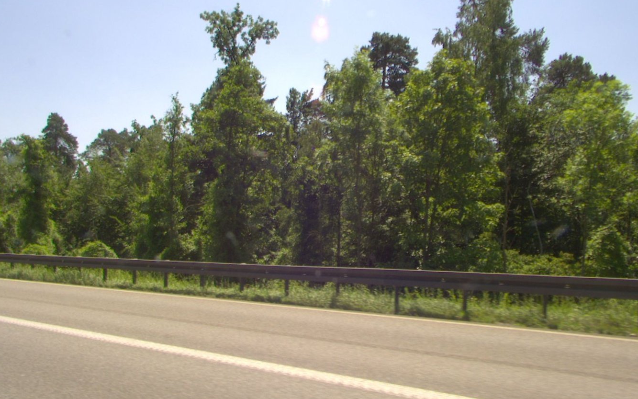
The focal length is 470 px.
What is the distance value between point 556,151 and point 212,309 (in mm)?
22232

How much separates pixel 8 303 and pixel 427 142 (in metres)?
18.1

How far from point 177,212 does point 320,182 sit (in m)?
8.75

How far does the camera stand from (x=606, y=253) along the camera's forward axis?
61.8 ft

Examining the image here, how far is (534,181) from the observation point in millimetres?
26975

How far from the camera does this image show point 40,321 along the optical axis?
7.70m

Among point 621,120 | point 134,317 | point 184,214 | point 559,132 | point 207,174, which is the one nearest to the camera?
point 134,317

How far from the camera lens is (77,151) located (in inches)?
2748

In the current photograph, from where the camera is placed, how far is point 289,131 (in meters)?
25.7

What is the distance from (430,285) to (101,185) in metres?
41.1

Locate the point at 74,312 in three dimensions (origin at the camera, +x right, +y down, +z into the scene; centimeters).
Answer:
(-465, 205, 867)

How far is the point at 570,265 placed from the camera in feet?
69.0

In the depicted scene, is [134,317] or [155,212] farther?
[155,212]

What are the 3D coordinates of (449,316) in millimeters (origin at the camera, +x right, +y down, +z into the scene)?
(2316, 2003, 8363)

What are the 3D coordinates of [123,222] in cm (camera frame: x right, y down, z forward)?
(-1593, 184, 3777)

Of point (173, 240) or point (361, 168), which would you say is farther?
point (173, 240)

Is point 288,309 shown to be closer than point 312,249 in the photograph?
Yes

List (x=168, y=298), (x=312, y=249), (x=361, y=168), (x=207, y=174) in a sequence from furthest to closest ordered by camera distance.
(x=207, y=174)
(x=312, y=249)
(x=361, y=168)
(x=168, y=298)

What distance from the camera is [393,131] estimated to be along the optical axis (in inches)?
914

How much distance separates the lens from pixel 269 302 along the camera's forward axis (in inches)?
391

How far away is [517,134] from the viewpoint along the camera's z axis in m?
30.1

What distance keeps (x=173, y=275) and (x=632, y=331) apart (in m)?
11.8

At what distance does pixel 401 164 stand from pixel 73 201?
120ft
